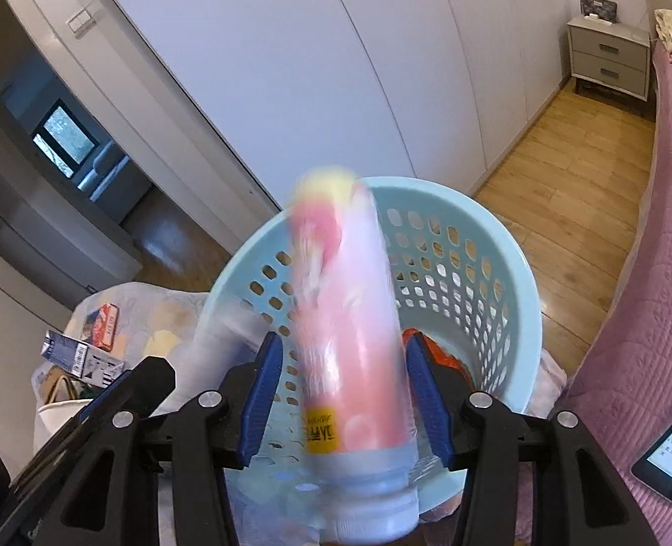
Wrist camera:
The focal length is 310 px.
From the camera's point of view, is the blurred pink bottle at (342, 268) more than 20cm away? nope
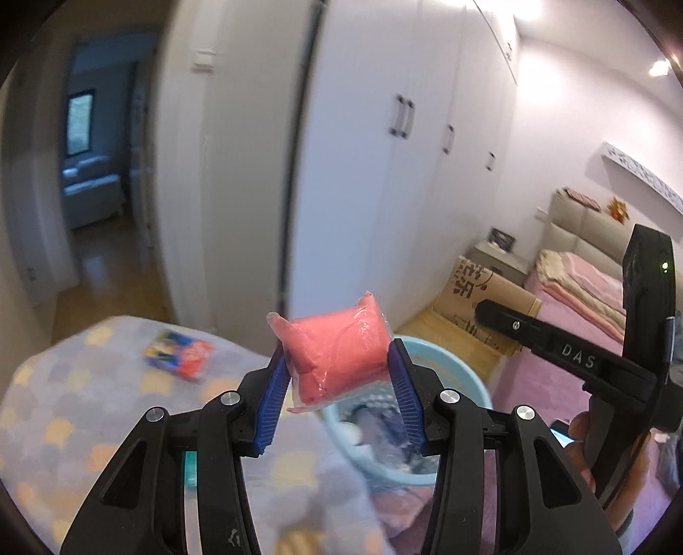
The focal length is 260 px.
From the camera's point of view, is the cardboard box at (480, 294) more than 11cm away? yep
